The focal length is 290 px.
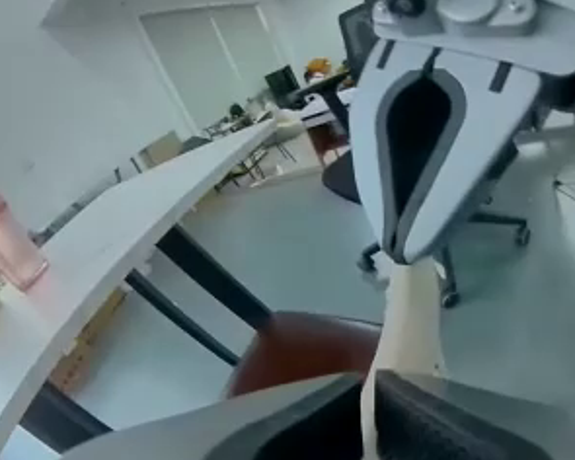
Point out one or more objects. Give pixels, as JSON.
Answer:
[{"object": "wooden rail", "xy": [410, 320]}]

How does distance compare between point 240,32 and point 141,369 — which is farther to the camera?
point 240,32

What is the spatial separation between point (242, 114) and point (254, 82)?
859 mm

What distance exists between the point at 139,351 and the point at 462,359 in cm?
167.1

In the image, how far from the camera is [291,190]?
2362mm

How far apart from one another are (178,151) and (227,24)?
2.73 metres

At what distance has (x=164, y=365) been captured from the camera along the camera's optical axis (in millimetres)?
1408

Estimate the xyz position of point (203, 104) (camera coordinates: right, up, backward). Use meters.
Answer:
(-1.264, 1.806, -4.191)

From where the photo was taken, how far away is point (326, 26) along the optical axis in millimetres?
5191

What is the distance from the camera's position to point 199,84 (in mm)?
4133

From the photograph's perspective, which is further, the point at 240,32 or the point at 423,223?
the point at 240,32

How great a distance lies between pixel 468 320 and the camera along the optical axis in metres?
0.79

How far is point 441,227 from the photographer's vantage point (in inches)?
4.17

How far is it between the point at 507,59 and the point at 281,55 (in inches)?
265.20

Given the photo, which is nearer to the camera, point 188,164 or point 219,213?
point 188,164

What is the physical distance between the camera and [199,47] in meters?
4.12

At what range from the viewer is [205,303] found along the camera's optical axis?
5.462ft

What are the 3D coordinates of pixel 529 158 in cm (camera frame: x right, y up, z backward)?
(128.6, 41.0, -122.2)
